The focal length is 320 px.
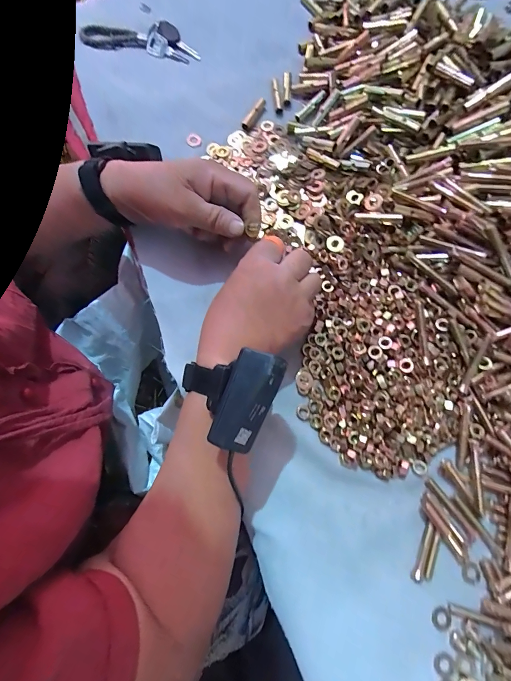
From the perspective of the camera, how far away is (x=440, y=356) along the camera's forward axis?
298 millimetres

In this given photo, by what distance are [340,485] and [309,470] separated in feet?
0.095

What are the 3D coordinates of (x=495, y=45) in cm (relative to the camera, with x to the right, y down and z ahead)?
(23.4, -28.8, 31.5)

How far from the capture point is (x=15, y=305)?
292 mm

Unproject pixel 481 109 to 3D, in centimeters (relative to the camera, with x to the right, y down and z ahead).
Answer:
(21.5, -22.0, 30.7)

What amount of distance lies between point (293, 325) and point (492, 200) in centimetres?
21.9

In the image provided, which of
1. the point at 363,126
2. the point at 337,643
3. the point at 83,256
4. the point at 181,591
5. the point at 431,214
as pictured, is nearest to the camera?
the point at 181,591

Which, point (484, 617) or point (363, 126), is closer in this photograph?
point (484, 617)

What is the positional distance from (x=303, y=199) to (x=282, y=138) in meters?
0.091

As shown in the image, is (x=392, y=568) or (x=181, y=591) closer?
(x=181, y=591)

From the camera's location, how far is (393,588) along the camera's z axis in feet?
0.870

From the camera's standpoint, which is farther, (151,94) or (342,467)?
(151,94)

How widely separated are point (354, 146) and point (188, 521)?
1.295 feet

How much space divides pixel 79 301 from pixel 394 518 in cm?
44.8

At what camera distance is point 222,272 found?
0.331 metres

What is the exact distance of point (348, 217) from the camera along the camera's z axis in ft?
1.079

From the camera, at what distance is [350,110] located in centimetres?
35.5

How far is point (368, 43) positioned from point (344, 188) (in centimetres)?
18.5

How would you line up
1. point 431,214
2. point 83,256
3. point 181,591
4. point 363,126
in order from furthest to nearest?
point 83,256 → point 363,126 → point 431,214 → point 181,591

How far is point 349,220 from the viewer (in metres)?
0.329

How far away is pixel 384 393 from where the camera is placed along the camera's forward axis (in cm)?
28.6

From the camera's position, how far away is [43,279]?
0.389 m

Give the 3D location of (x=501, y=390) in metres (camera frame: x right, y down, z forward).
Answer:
(0.224, 0.045, 0.294)
